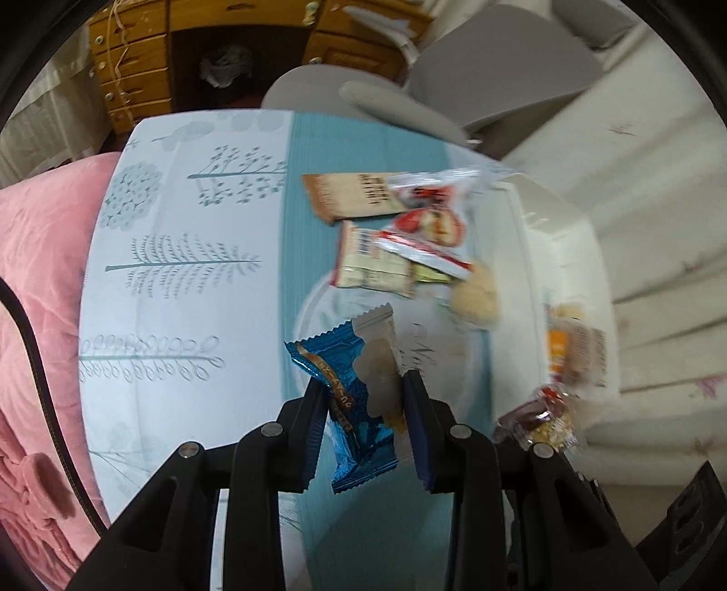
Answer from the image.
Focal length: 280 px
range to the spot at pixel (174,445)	6.9 in
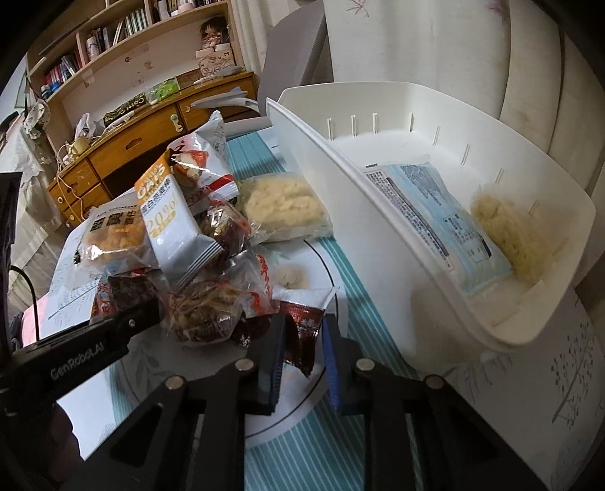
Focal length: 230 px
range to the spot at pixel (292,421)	4.4 in
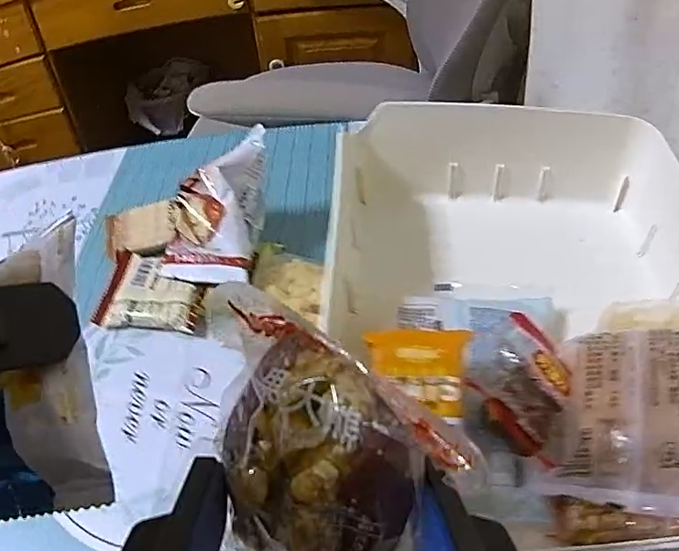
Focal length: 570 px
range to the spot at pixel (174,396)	13.5 in
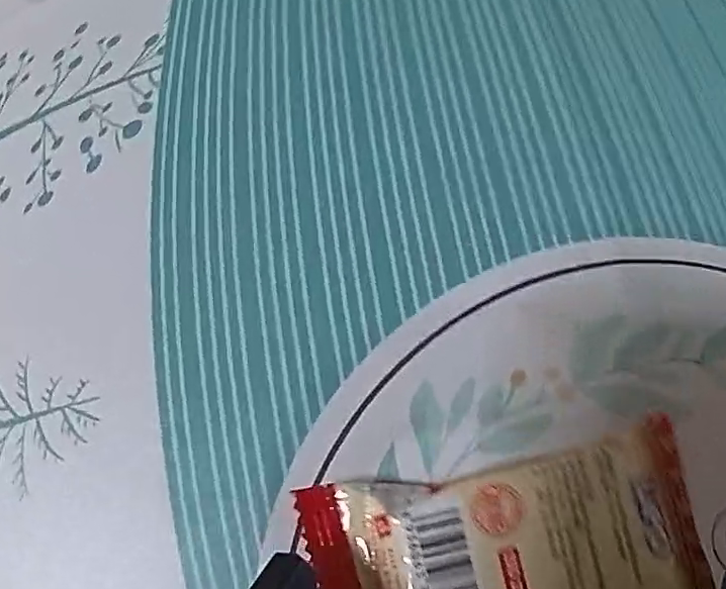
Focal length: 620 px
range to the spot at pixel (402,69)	6.9 in
